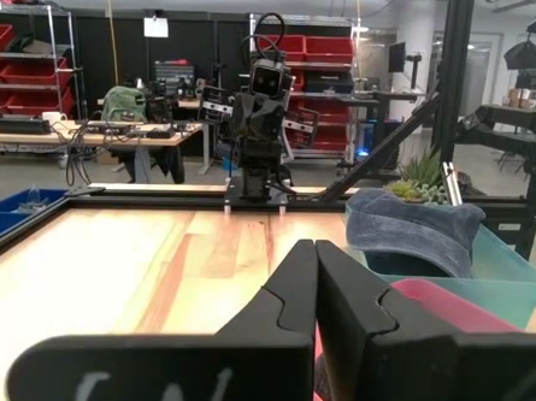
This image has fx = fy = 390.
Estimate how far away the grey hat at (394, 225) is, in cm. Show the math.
Real span ≈ 16.2 cm
Opposite edges: (349, 215), (471, 242)
Span in pixels = √((471 − 349)² + (242 − 215)²) = 125 px
Depth = focal length × real span ÷ span in pixels = 390 × 16.2 ÷ 125 = 50.5 cm
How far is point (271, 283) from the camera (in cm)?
7.8
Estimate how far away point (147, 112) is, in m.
2.802
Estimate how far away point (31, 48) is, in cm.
415.7
